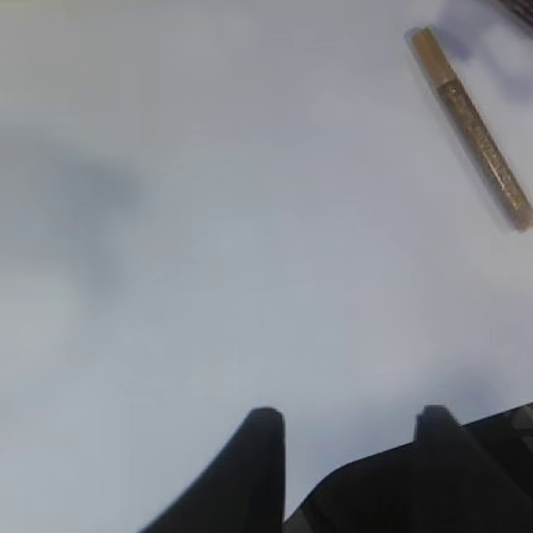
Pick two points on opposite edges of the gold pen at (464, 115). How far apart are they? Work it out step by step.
Real span ≈ 12.9 cm
Edges: (417, 32), (529, 227)
Apparent span = √((529 - 417)² + (227 - 32)²) = 225 px
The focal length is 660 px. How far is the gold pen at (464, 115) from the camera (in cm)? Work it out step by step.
Distance = focal length · real span / apparent span = 660 · 12.9 / 225 = 37.8 cm
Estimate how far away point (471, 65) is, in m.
0.391
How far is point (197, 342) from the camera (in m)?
0.366
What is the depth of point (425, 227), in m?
0.388
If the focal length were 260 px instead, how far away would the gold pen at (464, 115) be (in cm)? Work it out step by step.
Distance = focal length · real span / apparent span = 260 · 12.9 / 225 = 14.9 cm
